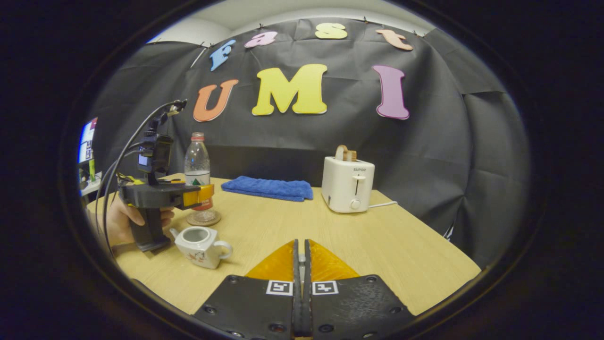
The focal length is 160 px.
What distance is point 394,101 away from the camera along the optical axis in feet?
1.620

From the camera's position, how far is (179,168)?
0.871 m

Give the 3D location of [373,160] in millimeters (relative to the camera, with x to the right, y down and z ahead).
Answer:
(323, -117, 615)

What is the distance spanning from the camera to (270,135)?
0.692 meters

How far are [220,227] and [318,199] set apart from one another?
0.351 metres

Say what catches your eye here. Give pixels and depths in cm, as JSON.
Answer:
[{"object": "toaster", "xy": [348, 184], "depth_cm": 41.5}, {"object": "blue towel", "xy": [268, 189], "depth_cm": 60.8}, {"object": "coaster", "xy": [204, 218], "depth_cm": 33.2}]

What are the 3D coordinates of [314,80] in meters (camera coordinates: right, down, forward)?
(0.073, -0.547, 0.572)

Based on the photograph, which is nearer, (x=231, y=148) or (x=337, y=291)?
(x=337, y=291)

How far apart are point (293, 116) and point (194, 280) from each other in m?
0.728

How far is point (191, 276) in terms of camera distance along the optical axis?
14.6 centimetres

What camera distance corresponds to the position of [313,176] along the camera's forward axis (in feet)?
2.305

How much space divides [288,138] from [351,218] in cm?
48.1

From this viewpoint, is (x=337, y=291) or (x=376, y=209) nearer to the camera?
(x=337, y=291)

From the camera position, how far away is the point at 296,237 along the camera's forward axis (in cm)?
30.8

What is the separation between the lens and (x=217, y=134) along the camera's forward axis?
2.448 ft

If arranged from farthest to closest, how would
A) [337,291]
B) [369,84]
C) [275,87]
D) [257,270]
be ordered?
[275,87] > [369,84] > [257,270] > [337,291]

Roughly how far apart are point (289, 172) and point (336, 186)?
13.31 inches

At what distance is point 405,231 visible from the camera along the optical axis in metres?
0.306
